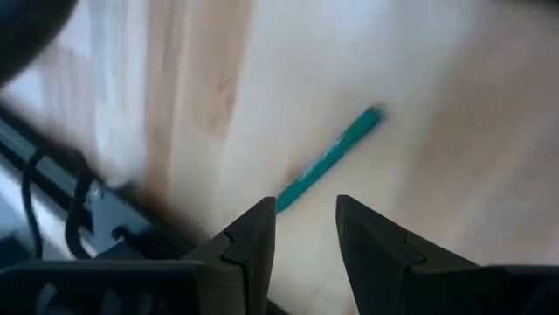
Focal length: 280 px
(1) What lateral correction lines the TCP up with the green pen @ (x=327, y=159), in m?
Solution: right: 0.012 m
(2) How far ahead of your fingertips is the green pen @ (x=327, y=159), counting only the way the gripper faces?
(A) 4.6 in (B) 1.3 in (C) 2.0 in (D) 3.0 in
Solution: (B)
